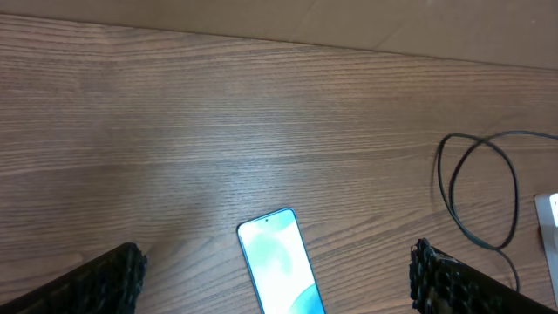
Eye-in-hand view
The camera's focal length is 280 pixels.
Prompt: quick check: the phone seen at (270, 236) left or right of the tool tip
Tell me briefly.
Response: Left, I think.

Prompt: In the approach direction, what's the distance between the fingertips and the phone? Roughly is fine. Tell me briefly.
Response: Still 20 cm.

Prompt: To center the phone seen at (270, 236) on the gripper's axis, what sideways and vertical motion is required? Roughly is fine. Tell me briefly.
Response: Shift 1 cm left and 17 cm down.

